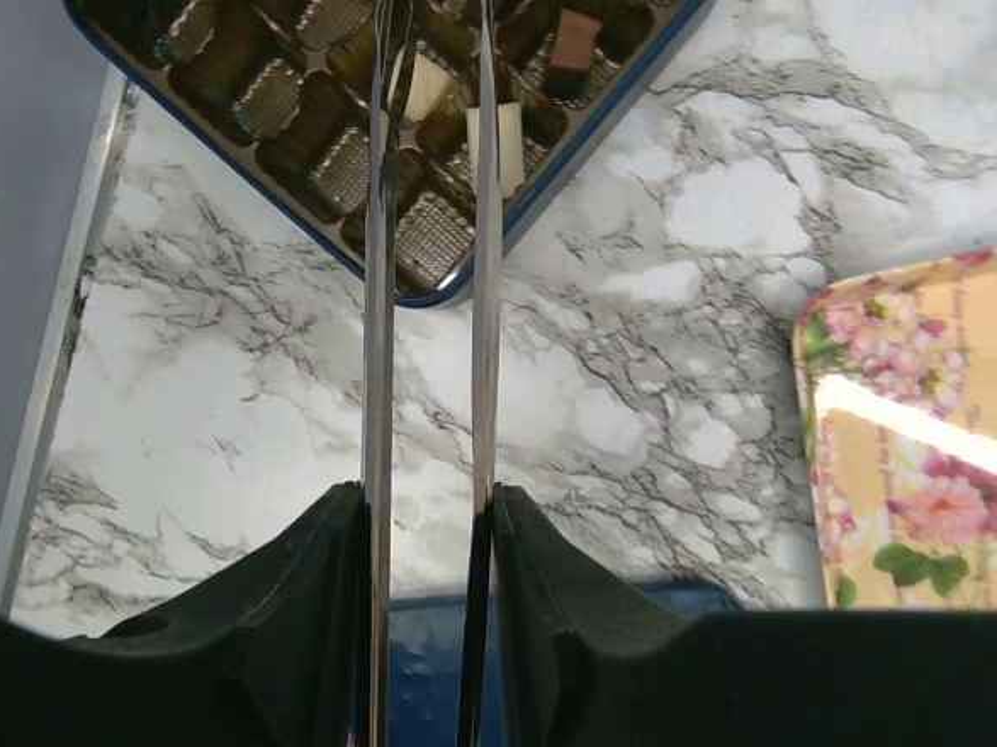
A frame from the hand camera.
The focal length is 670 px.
What horizontal direction, left or right, takes the floral tray @ 892,347 to the chocolate @ 576,33 in this picture? left
Advancing 400 mm: do the gripper fingertips pass the chocolate @ 576,33? yes
Which direction in the image, down or up, should the floral tray @ 892,347 be moved toward the chocolate @ 576,33? up
